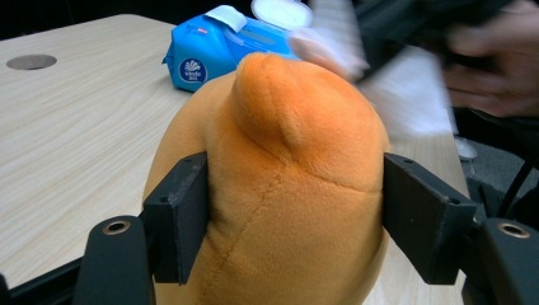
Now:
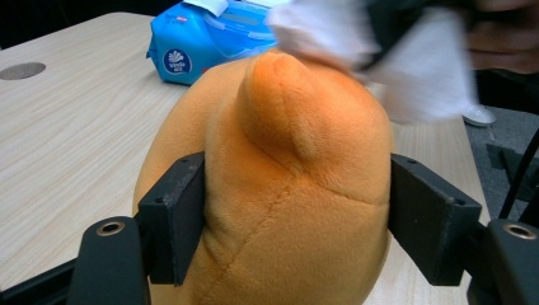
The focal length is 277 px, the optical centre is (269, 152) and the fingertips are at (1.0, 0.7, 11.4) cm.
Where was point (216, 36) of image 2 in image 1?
[235, 51]
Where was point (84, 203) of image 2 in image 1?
[95, 202]
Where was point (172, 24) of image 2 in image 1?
[192, 35]
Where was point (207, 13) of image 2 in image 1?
[227, 28]
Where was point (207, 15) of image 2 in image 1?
[227, 30]
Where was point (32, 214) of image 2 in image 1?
[41, 208]
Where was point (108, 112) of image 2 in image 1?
[120, 112]
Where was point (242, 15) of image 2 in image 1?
[259, 34]
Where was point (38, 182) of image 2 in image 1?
[48, 176]
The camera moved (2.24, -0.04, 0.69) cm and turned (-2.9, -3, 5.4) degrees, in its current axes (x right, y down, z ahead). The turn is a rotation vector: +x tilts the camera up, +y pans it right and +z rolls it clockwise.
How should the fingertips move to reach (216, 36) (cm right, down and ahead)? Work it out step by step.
Same point in image 1: (235, 51)
Lens distortion: small
Corrected for the turn = (235, 51) rotated by (2.9, 3, -5.4) degrees = (239, 39)
Shift in x = 239 − 216 = 23 px
Pixels from centre = 239 − 269 = -30 px
Depth = (focal length × move right − pixels from centre × move ahead) / shift = (277 × 2.24 − (-30) × 0.69) / 23 = (620.48 − (-20.7)) / 23 = 641.18 / 23 = 27.9 cm
Right of the camera = (x − centre x) × depth / focal length = (216 − 269) × 27.9 / 277 = -5.3 cm
Down from the camera = (y − centre y) × depth / focal length = (36 − 152) × 27.9 / 277 = -11.7 cm
From the fingertips = (right, down, depth) − fingertips = (-5.3, -11.7, 27.9) − (1.0, 0.7, 11.4) = (-6.3, -12.4, 16.5) cm
Between the fingers? no
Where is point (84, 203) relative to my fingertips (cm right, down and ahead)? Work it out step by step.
Same point in image 1: (95, 202)
Lens distortion: small
Corrected for the turn = (95, 202) rotated by (2.9, 3, -5.4) degrees = (121, 201)
Shift in x = 121 − 84 = 37 px
Pixels from centre = 121 − 269 = -148 px
Depth = (focal length × move right − pixels from centre × move ahead) / shift = (277 × 2.24 − (-148) × 0.69) / 37 = (620.48 − (-102.12)) / 37 = 722.6 / 37 = 19.5 cm
Right of the camera ≈ -13.2 cm
Down from the camera ≈ 3.6 cm
From the fingertips = (right, down, depth) − fingertips = (-13.2, 3.6, 19.5) − (1.0, 0.7, 11.4) = (-14.2, 2.9, 8.1) cm
Between the fingers? no
